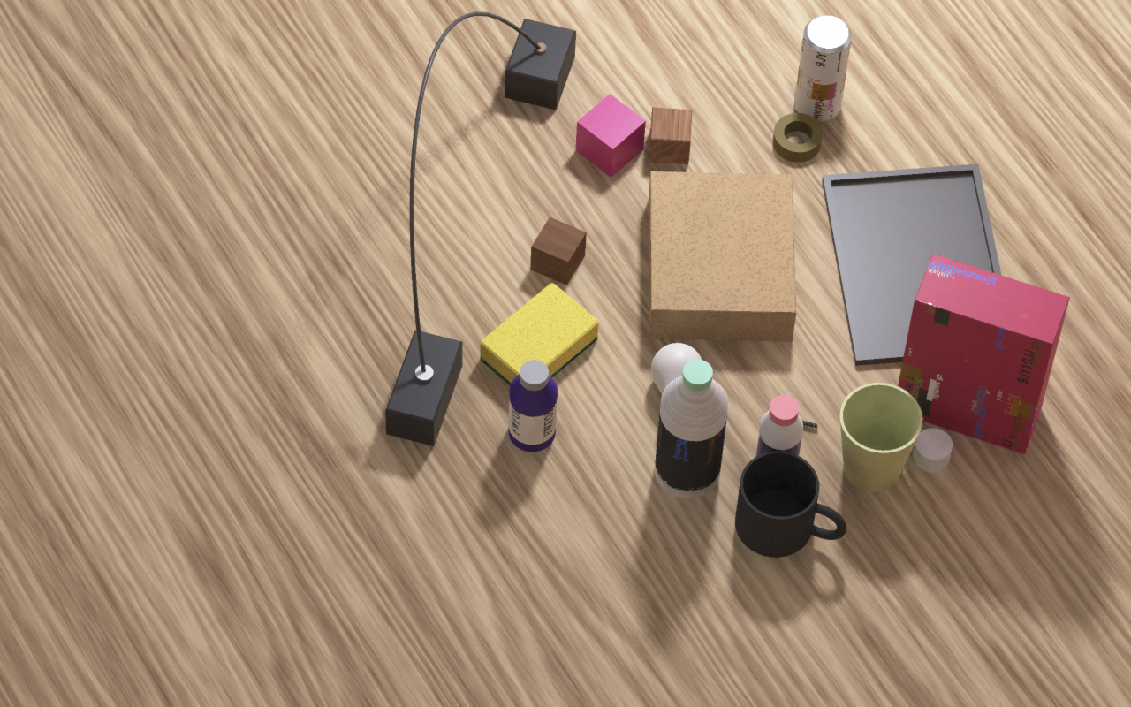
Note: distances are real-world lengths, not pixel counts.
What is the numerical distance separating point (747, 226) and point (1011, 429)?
36.5 centimetres

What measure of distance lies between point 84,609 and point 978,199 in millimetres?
1086

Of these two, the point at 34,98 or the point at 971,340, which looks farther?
the point at 34,98

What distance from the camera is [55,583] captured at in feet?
12.40

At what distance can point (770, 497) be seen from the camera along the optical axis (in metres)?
3.85

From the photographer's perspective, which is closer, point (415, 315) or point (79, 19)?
point (415, 315)

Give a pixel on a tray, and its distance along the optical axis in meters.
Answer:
(900, 245), 4.035 meters

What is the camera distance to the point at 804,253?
4.03 meters

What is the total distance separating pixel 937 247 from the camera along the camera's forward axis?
158.85 inches

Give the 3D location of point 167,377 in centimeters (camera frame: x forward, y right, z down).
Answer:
(391.9, -42.5, 2.6)

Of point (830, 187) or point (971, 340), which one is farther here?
point (830, 187)

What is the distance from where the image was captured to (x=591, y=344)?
3.95m

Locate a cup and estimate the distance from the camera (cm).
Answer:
(877, 434), 388.1 cm

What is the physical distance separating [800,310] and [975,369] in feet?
0.85

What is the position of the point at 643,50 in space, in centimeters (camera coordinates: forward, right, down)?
(417.5, 8.9, -34.4)

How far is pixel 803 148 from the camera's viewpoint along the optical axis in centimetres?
408.3

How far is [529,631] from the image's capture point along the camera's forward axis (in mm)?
3764

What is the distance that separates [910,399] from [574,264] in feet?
1.37

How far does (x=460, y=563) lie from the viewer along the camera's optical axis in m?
3.81
